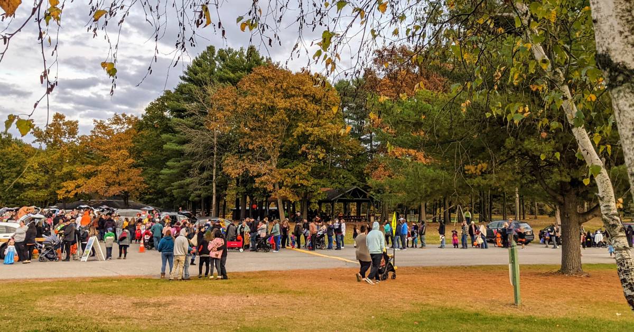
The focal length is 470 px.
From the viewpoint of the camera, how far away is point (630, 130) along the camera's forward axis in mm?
2912

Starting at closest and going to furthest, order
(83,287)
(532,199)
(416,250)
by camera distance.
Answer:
1. (83,287)
2. (532,199)
3. (416,250)

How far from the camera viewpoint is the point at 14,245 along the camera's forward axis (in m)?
18.2

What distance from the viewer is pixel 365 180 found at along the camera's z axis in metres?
48.0

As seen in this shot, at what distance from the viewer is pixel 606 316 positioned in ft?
32.7

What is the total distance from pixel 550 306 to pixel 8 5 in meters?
11.8

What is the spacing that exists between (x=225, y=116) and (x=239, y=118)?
4.05 feet

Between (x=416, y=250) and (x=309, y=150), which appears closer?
(x=416, y=250)

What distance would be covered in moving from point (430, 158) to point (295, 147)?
22920mm

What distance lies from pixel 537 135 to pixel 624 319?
21.9 ft

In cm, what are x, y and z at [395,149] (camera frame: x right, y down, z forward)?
(608, -124, 3638)

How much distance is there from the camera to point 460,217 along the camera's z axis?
2436 inches

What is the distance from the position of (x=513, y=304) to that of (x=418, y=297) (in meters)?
2.21

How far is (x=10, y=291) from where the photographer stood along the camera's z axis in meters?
11.4

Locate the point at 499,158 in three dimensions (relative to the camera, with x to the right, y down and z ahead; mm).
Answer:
(6308, -266, 16391)

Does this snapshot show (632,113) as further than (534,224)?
No

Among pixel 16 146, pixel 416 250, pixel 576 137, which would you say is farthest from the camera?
pixel 16 146

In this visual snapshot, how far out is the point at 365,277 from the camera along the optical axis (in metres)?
14.7

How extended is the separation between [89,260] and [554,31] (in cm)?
1851

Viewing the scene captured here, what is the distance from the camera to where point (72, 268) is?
16969 mm

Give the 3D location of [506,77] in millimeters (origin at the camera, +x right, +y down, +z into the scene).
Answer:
(5826, -2722, 14547)

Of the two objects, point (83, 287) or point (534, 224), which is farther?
point (534, 224)

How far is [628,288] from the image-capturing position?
474 cm
